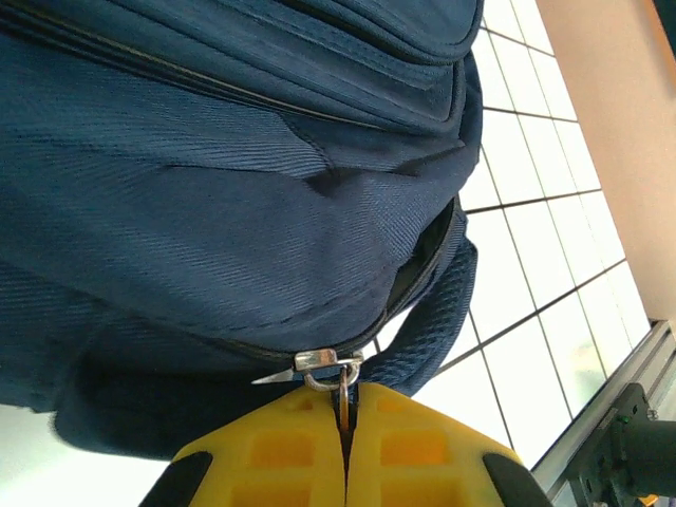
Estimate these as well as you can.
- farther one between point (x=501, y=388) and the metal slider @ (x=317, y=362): point (x=501, y=388)
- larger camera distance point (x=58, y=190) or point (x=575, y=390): point (x=575, y=390)
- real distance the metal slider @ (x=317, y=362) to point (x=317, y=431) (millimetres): 16
